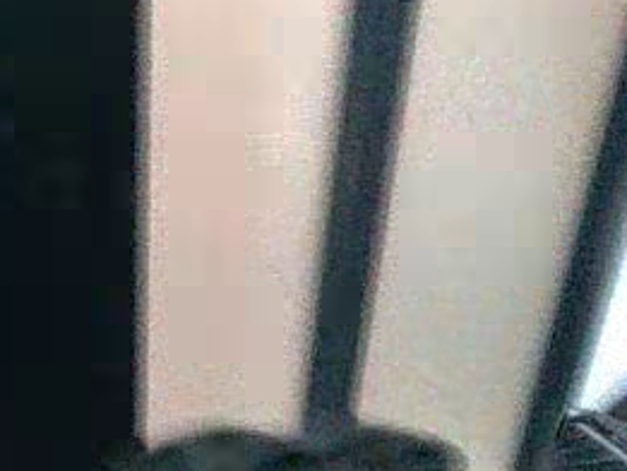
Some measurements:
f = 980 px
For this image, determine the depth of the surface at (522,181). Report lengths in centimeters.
92 centimeters
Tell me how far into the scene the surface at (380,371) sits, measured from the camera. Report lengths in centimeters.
91 centimeters
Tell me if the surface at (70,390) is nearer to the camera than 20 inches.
yep
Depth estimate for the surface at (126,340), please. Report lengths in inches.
17 inches
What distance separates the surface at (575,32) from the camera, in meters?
0.89 meters
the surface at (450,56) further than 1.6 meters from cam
nope
